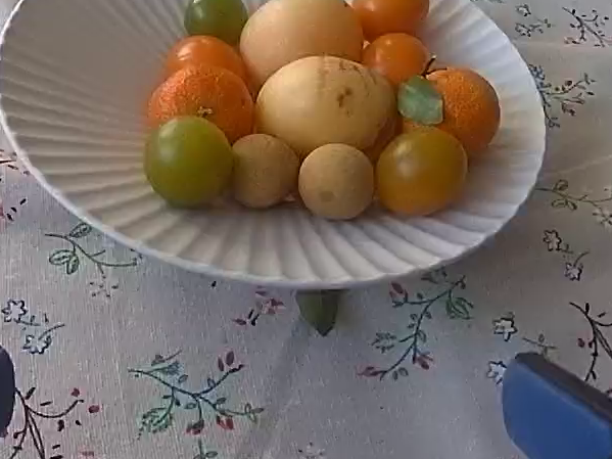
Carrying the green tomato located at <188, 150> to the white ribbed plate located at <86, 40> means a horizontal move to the left in the frame.
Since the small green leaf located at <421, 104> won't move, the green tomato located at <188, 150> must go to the right in the image to meet it.
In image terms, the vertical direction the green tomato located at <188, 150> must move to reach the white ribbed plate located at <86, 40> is up.
